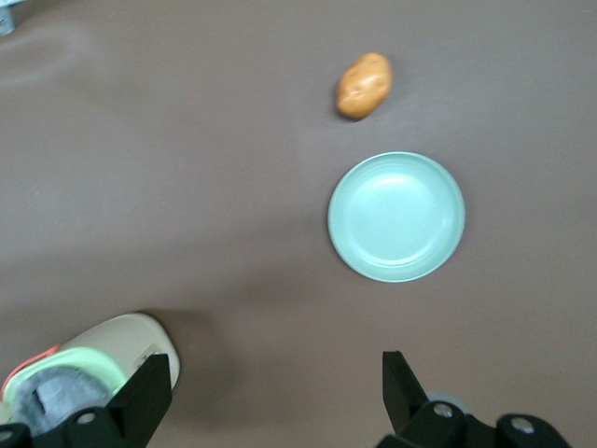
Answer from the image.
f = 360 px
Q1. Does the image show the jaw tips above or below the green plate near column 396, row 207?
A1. Below.

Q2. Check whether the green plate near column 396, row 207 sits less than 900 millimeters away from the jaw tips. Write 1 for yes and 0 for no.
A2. 1

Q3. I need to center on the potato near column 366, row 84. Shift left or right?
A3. Right.

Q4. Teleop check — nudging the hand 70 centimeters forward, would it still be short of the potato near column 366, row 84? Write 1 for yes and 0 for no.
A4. 0

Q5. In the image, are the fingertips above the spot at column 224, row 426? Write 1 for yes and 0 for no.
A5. 1.

